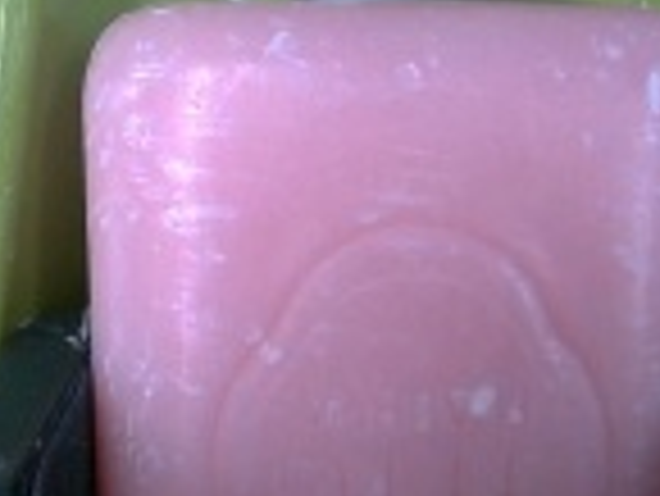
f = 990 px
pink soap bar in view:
yep
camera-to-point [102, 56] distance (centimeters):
8.1
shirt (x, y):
no shirt in view
